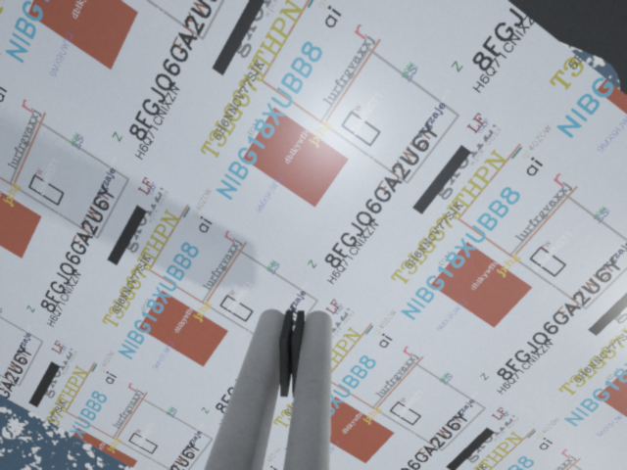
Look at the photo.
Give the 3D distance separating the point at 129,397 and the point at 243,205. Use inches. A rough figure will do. Approx. 4 in
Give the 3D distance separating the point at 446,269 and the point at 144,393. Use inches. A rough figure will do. Approx. 5 in
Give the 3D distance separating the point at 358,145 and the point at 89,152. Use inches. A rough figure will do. Approx. 3 in
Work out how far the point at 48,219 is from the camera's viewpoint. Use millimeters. Approx. 139 mm
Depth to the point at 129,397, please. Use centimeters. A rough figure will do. Approx. 16 cm
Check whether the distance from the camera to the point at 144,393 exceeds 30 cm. No
